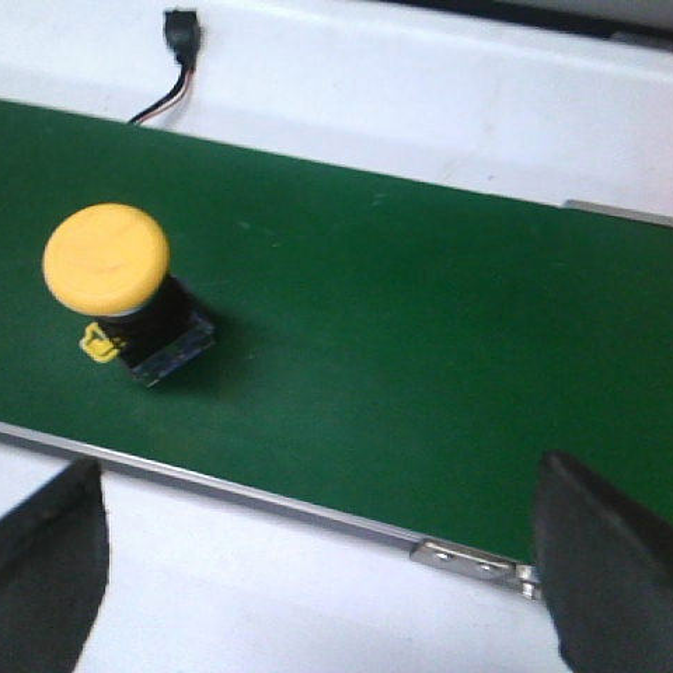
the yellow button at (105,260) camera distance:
20.8 centimeters
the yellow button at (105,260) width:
3.7 centimeters
